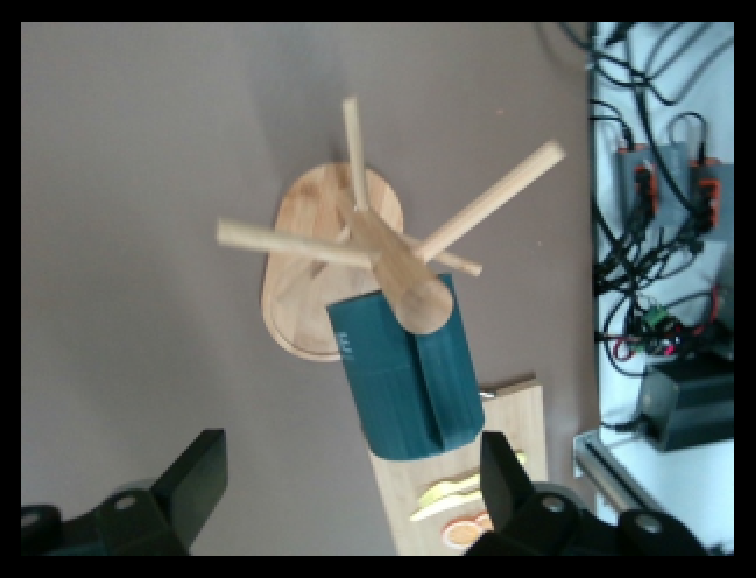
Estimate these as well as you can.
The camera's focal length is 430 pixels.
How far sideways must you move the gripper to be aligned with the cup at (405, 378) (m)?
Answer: 0.023 right
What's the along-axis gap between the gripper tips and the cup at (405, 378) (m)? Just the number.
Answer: 0.062
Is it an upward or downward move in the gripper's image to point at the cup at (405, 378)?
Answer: up
